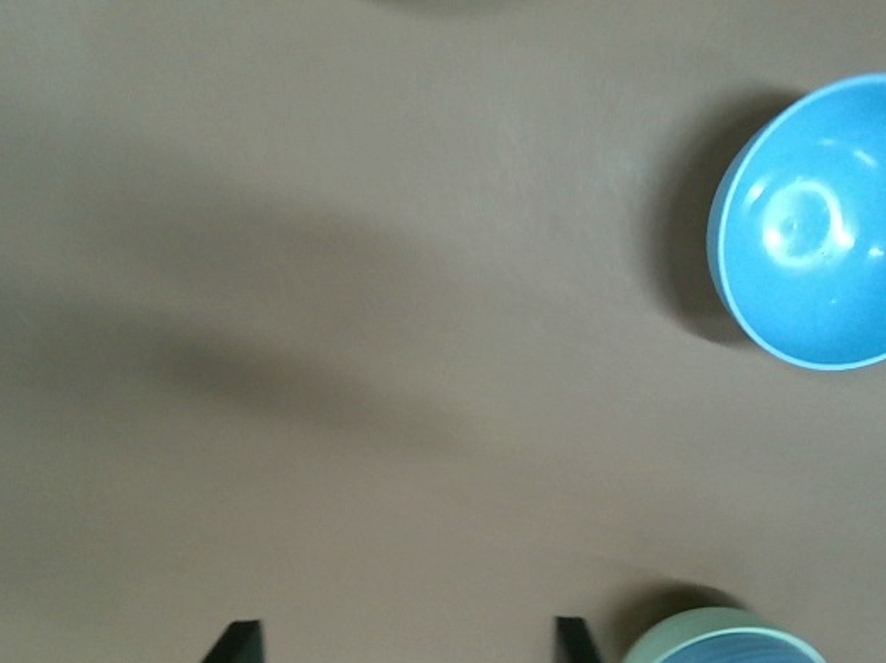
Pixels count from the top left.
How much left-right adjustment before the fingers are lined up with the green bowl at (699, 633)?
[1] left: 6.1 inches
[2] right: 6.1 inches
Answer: [2] right: 6.1 inches
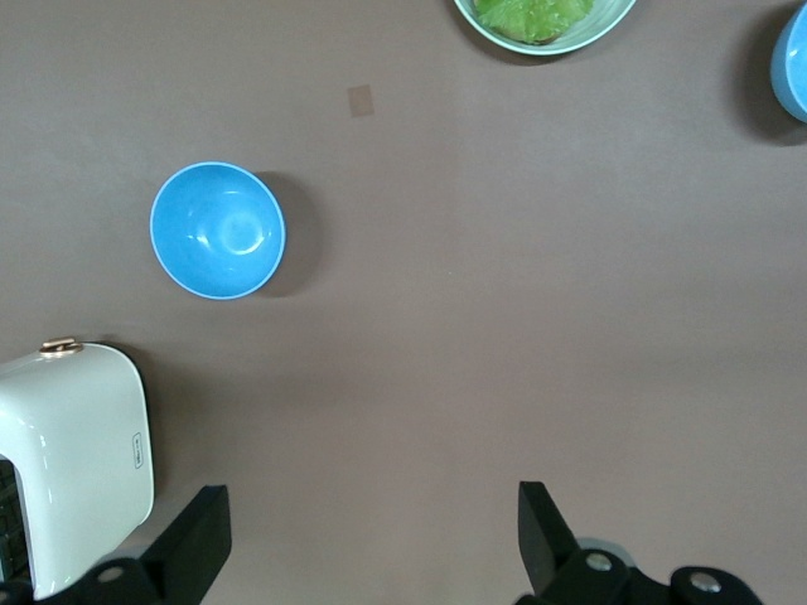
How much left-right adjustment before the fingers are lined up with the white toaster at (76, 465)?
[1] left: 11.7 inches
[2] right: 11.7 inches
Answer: [1] left: 11.7 inches
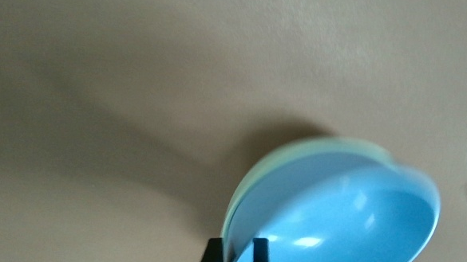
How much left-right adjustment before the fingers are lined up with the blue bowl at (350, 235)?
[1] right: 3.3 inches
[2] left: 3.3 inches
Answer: [1] right: 3.3 inches
